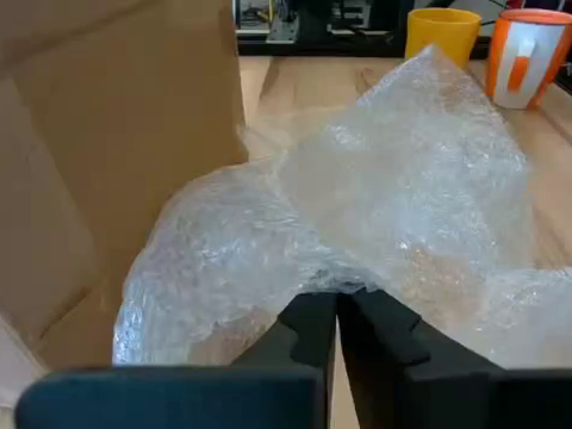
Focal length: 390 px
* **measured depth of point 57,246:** 15 centimetres
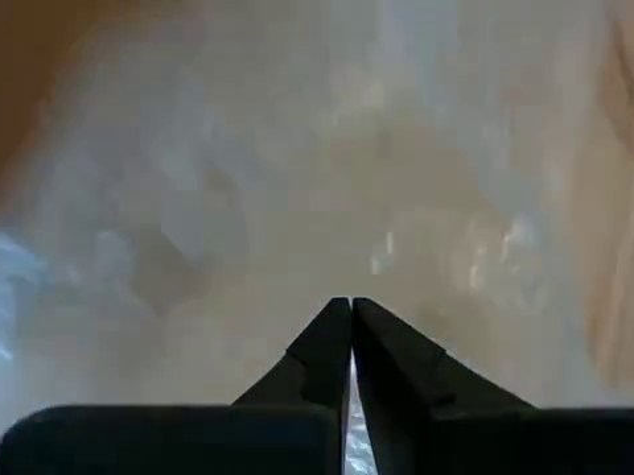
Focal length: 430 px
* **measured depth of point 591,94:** 24 centimetres
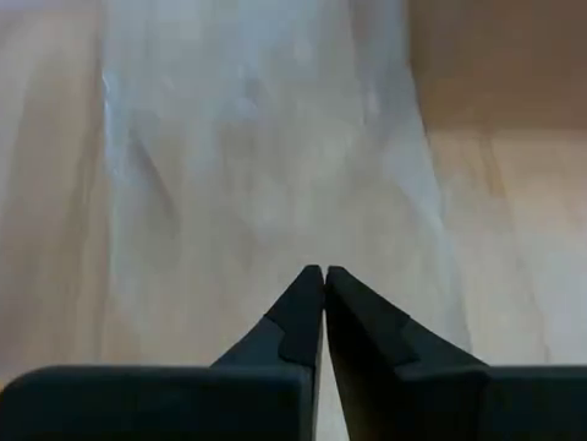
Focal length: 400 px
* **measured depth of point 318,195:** 29 centimetres
